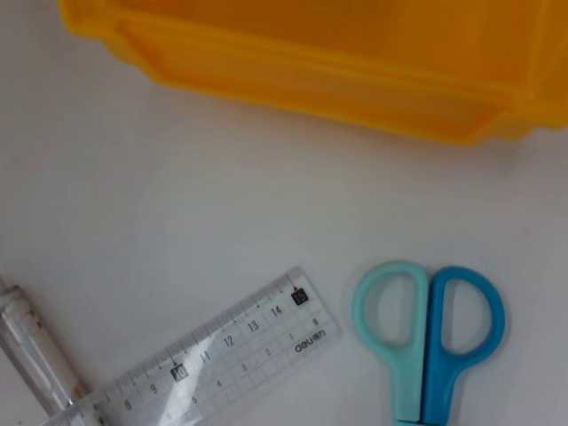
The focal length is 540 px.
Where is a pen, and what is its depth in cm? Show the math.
Pixel: (35, 351)
Edges: (10, 358), (48, 333)
Apparent size = √((48 − 10)² + (358 − 333)²) = 45 px
True size ≈ 1.6 cm
Depth = focal length × true size / apparent size = 540 × 1.6 / 45 = 19.2 cm
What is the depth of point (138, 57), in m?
0.164
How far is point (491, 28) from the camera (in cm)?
20.2
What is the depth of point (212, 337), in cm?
19.8
